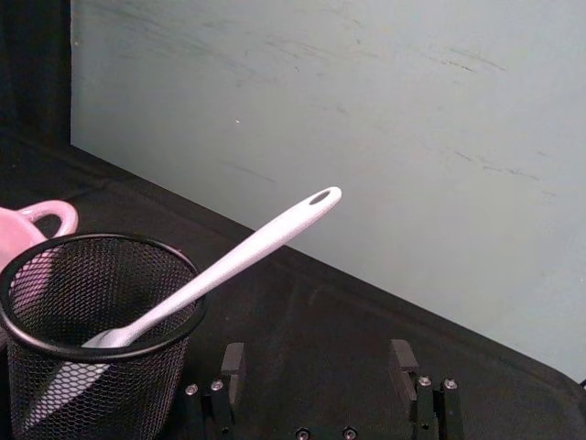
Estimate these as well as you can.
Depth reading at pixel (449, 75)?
~598 mm

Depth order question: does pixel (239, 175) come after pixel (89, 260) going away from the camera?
yep

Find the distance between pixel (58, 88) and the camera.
~788 mm

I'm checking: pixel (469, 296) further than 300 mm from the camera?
yep

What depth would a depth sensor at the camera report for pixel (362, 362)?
~330 mm

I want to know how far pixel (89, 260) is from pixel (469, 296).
~725 mm

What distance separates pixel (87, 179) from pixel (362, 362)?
~365 mm

